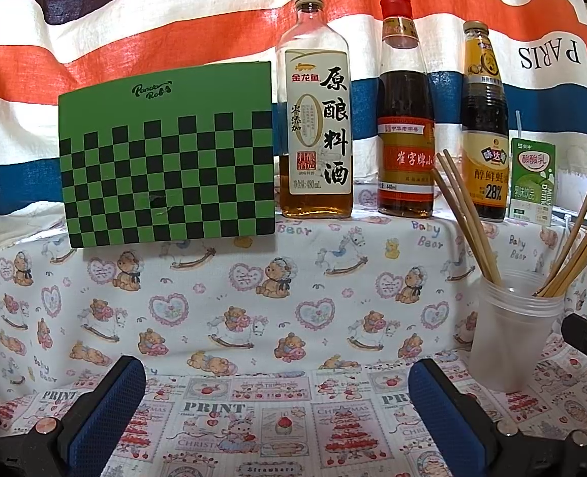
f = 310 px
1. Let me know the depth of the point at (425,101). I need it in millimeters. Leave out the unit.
280
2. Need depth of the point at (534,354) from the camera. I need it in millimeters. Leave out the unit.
213
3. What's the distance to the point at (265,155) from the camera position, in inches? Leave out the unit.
9
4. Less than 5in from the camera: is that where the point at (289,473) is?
no
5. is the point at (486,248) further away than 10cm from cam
yes
